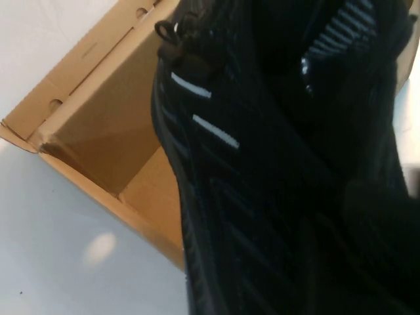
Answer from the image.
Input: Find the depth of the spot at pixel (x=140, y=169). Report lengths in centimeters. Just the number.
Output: 49.5
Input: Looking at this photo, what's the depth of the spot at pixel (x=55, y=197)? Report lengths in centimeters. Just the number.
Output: 52.6
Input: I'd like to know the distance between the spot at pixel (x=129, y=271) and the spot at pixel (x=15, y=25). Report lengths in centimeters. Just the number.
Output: 35.9
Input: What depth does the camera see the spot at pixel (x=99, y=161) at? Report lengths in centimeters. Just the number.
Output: 44.4
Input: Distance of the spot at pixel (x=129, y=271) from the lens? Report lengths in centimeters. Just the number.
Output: 44.3
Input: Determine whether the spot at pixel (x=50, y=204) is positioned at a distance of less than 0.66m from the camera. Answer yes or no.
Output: yes
